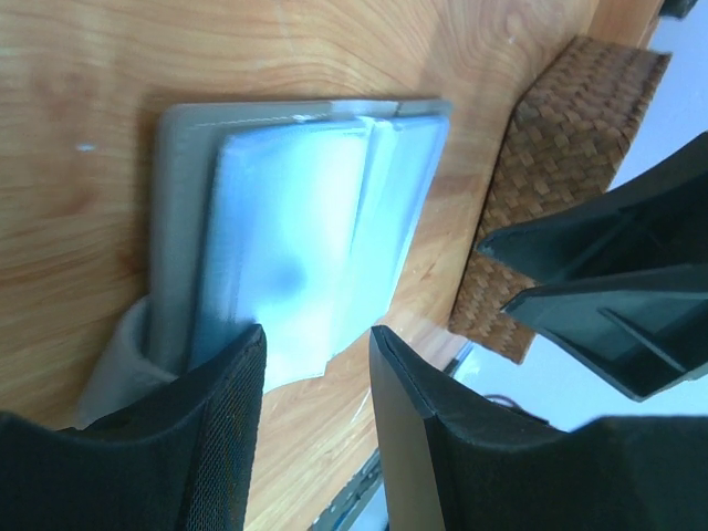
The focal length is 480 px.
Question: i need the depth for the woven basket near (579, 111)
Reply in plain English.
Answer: From the lens, the woven basket is about 0.328 m away.

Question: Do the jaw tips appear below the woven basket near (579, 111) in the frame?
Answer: Yes.

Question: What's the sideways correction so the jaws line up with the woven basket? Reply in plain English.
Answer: To be in line with the woven basket, the fingertips should slide 0.179 m to the right.

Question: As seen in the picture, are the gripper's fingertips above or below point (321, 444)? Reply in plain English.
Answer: The gripper's fingertips appear above point (321, 444) in the picture.

